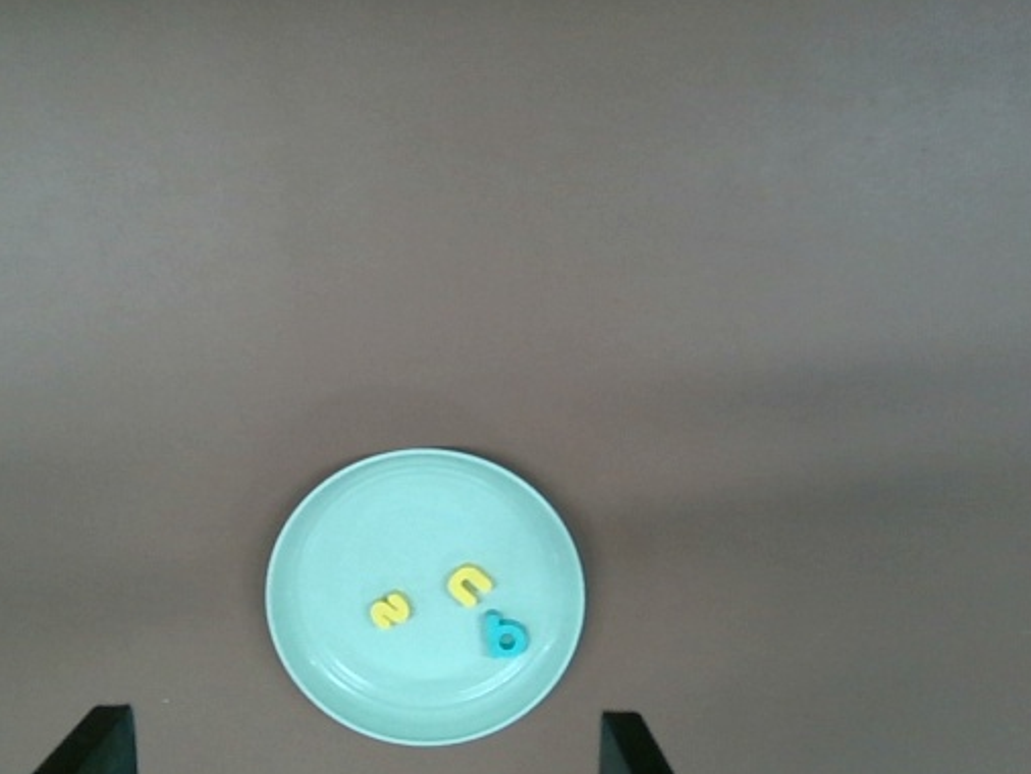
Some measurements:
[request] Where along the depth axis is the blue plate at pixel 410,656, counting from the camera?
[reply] 52.1 centimetres
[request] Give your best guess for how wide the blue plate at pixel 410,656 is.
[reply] 19.8 centimetres
